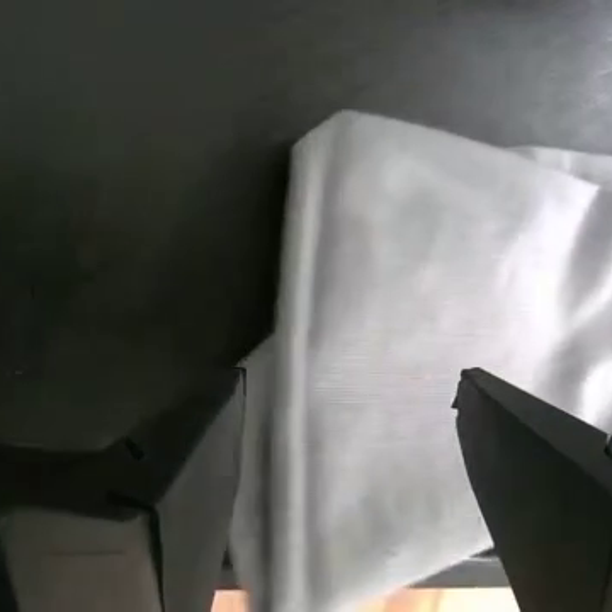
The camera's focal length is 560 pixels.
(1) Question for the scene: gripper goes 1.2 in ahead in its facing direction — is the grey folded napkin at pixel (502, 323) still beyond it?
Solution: yes
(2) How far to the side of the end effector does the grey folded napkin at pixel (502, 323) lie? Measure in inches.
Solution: About 1.8 in to the right, I think.
